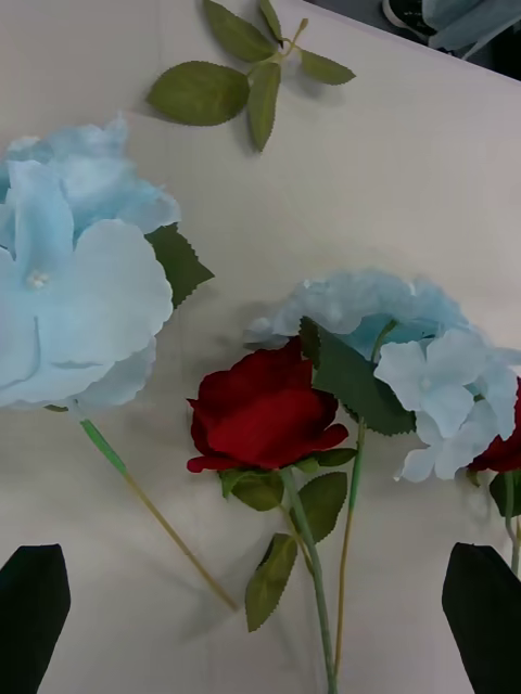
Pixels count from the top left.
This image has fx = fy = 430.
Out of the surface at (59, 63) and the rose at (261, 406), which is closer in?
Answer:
The rose at (261, 406).
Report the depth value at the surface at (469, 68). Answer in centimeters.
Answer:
41.6 centimeters.
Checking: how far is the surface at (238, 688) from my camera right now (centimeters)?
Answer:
26.3 centimeters.
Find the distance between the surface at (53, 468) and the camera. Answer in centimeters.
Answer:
22.7 centimeters.
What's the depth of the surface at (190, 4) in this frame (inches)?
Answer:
11.2 inches.
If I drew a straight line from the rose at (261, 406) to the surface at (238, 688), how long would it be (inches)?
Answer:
7.6 inches.
